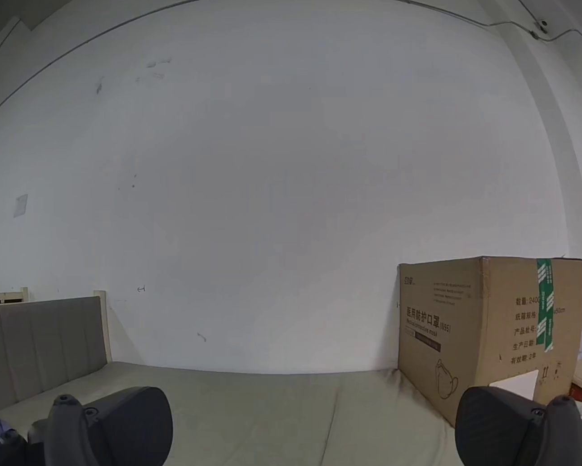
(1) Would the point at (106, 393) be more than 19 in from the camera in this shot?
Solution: Yes
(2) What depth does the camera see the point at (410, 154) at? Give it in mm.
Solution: 1183 mm, roughly.
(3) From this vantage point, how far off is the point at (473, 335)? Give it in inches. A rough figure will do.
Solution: I'd say 20 in.
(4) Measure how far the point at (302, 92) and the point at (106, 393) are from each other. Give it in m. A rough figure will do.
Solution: Just about 1.66 m.
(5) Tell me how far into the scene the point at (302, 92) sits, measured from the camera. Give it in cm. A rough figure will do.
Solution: It's 127 cm away.
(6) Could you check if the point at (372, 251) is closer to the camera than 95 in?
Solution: Yes
